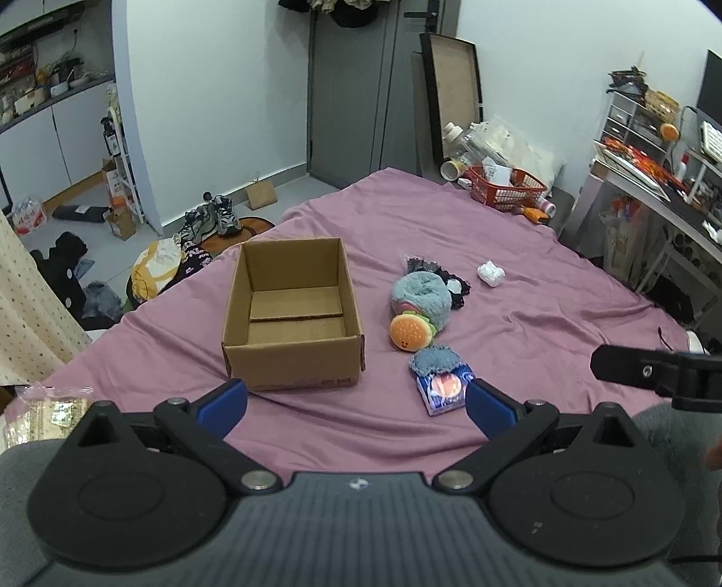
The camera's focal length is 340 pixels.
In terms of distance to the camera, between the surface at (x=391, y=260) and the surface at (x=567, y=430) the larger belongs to the surface at (x=391, y=260).
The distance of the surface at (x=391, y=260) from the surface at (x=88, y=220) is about 174 cm.
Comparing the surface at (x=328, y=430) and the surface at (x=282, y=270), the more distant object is the surface at (x=282, y=270).
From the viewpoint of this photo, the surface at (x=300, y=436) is 35 cm away.
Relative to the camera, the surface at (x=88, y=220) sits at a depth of 134 cm.
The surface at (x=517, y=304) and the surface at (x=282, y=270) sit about 36 cm from each other.
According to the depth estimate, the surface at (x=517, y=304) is 48 cm from the camera.
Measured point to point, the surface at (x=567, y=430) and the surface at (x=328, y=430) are 31 cm apart.
